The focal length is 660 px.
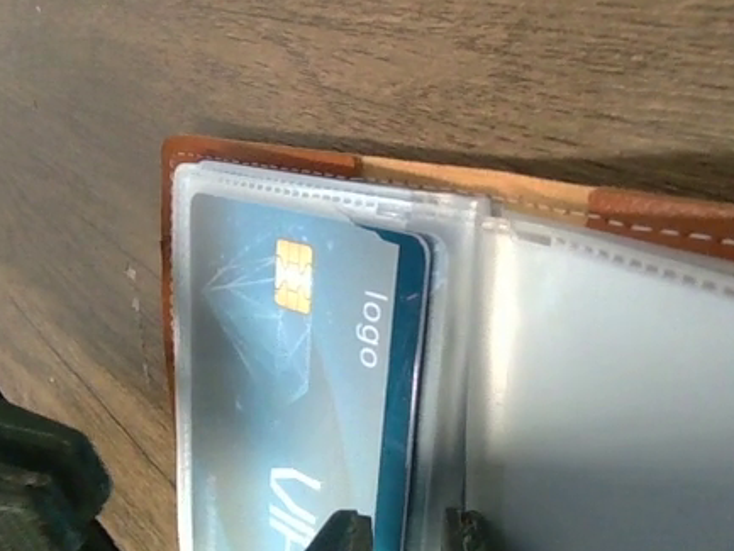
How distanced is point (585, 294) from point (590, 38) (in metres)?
0.032

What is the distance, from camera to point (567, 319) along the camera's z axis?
2.90 inches

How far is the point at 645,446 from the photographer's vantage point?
68mm

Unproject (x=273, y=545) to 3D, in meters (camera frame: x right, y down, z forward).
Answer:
(-0.017, 0.049, 0.117)

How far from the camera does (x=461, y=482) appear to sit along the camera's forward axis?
8.8 centimetres

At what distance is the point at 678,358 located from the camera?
6.5cm

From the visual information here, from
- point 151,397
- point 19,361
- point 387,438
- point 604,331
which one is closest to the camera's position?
point 604,331

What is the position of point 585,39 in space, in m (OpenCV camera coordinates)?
(0.027, -0.029, 0.080)

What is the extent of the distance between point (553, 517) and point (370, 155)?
0.204ft

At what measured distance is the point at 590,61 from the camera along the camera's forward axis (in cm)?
8.0

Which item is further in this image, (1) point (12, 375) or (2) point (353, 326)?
(1) point (12, 375)

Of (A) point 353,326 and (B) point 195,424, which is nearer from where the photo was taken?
(A) point 353,326

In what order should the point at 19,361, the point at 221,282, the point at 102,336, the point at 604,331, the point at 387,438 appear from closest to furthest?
1. the point at 604,331
2. the point at 387,438
3. the point at 221,282
4. the point at 102,336
5. the point at 19,361

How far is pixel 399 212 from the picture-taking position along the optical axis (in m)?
0.091

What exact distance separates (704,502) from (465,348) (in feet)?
0.108

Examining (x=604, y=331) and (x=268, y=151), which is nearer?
(x=604, y=331)

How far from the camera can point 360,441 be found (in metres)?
0.098

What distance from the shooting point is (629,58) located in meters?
0.077

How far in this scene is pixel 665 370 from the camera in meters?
0.066

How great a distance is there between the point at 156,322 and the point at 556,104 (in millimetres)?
122

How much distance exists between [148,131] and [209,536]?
95 mm

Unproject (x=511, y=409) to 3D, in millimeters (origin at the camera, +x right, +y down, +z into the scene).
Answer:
(18, 17, 80)
